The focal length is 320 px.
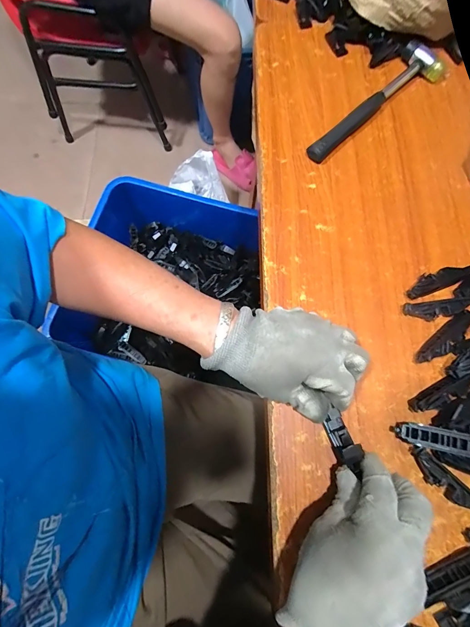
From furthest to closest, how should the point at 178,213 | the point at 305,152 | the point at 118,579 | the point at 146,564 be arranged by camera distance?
the point at 178,213 > the point at 305,152 > the point at 146,564 > the point at 118,579

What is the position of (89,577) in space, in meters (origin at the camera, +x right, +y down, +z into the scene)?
(-0.117, 0.214, 0.259)

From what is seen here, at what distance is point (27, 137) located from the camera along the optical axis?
1.14m

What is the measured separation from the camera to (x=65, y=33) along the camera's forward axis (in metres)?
0.84

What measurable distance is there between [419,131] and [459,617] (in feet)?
1.73

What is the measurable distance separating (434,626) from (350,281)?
12.46 inches

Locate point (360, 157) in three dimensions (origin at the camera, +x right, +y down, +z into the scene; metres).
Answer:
(0.160, -0.199, 0.409)

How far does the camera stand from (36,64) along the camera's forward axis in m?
0.91

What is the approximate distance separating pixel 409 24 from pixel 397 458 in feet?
1.81

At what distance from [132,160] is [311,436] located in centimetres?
111.8

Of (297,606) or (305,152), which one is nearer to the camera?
(297,606)

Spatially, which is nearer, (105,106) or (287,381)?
(287,381)

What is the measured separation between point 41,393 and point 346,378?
238 millimetres

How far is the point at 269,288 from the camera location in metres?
0.35

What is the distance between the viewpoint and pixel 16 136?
3.764 ft

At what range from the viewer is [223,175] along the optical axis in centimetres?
108.8

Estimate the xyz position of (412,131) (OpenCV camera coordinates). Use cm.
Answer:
(23.7, -24.2, 42.7)

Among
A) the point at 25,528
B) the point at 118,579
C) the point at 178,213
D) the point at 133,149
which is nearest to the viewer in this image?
the point at 25,528

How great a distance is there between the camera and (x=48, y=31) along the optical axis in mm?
822

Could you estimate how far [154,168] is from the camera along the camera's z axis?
1.14 m

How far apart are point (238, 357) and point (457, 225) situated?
327mm

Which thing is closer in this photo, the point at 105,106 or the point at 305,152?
the point at 305,152

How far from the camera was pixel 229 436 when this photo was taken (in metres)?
0.41
